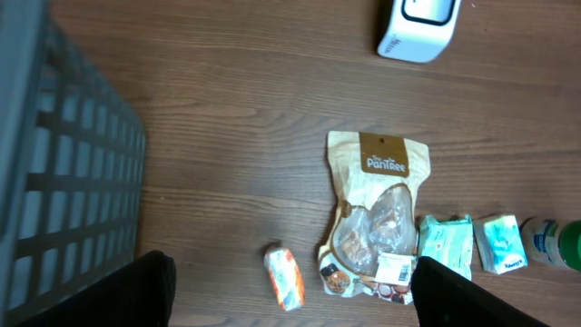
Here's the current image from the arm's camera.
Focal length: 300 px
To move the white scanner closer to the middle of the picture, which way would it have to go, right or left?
left
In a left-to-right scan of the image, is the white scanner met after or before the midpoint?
after
